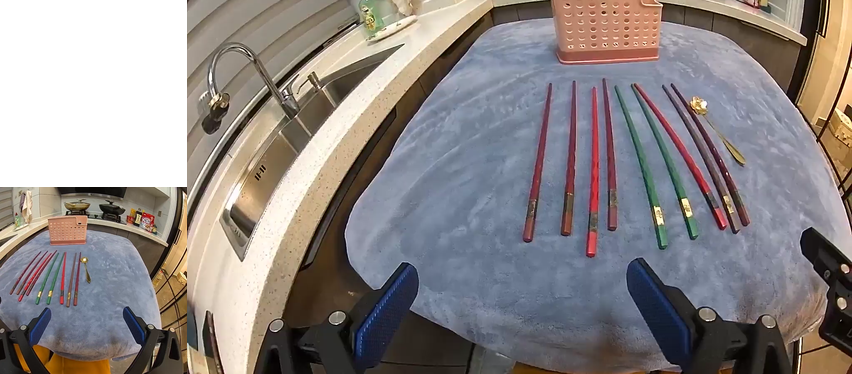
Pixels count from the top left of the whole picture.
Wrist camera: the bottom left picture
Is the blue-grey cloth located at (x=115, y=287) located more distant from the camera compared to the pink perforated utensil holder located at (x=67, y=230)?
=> Nope.
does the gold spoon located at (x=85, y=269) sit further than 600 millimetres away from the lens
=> Nope.
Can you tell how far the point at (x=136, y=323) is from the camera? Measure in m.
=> 0.077 metres.
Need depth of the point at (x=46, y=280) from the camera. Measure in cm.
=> 24.6 centimetres.
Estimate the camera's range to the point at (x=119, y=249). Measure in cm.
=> 43.4 centimetres.
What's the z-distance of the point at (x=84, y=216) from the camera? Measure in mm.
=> 361 millimetres.
